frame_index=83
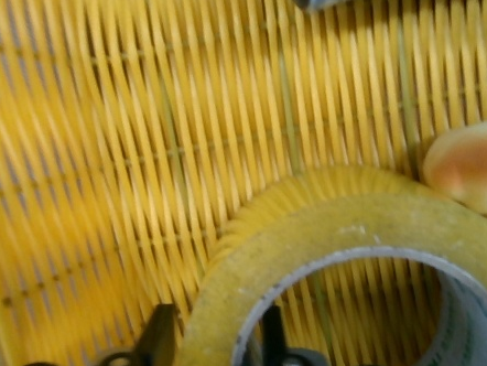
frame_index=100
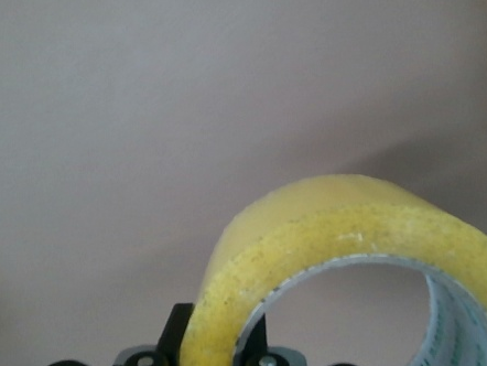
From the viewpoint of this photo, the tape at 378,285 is thirty-three centimetres away.
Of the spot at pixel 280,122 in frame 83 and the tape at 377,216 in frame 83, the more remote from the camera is the spot at pixel 280,122 in frame 83.
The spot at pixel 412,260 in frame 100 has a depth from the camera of twelve centimetres.
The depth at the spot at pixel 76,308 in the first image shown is fifteen centimetres.
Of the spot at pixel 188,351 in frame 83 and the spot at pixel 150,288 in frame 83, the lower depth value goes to the spot at pixel 188,351 in frame 83.
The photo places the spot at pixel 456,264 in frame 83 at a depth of eleven centimetres.
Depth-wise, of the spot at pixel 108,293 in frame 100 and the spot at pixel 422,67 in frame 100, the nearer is the spot at pixel 422,67 in frame 100.
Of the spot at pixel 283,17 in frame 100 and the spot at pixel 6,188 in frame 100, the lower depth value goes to the spot at pixel 283,17 in frame 100.
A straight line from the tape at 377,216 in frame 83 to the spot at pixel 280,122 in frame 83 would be six centimetres long.
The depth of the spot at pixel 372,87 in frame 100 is thirty centimetres.
